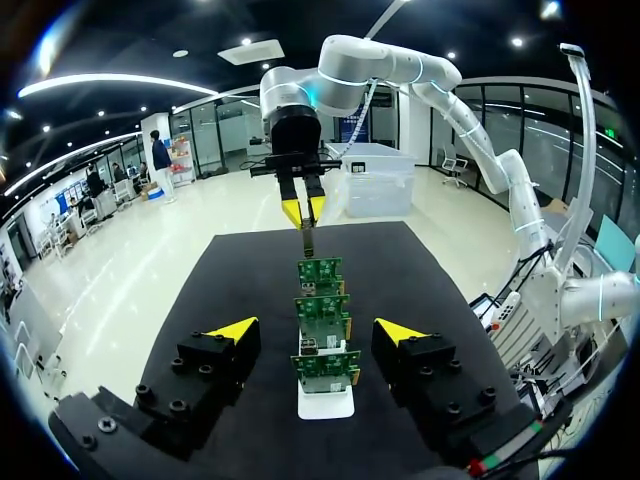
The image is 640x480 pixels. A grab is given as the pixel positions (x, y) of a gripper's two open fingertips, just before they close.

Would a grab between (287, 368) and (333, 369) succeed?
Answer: No

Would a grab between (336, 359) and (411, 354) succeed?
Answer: No

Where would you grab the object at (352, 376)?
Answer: [[286, 365], [366, 366]]

